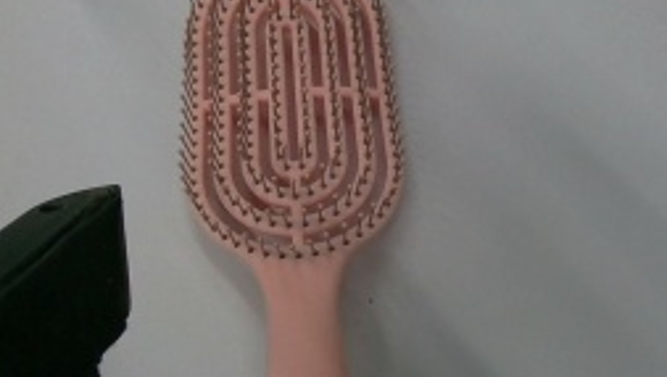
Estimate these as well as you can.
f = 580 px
1. How far is the hairbrush at column 293, row 154 from where the picture was taken? Report lengths in cm.
approximately 18.6 centimeters
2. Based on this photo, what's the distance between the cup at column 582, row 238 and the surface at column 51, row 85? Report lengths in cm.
not in this picture
